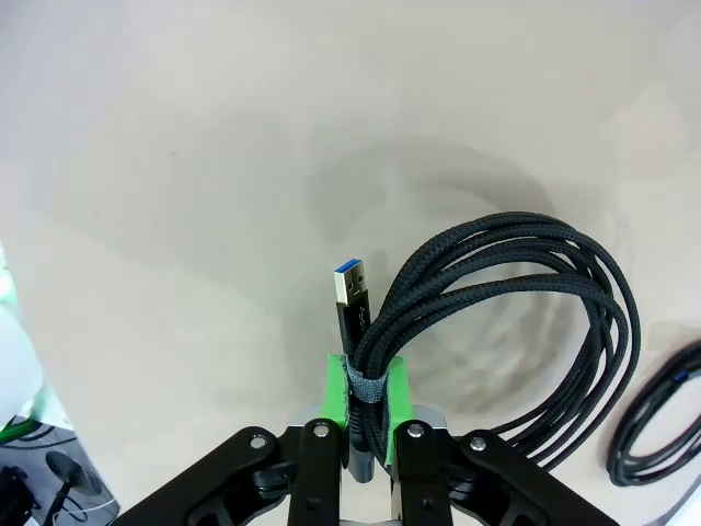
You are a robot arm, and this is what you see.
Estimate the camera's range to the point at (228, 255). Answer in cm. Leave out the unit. 16.6
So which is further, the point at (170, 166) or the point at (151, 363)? point at (151, 363)
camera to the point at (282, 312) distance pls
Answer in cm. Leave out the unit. 17.7
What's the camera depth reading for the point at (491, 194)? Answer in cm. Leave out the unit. 15.6
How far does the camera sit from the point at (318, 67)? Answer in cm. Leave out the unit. 13.5
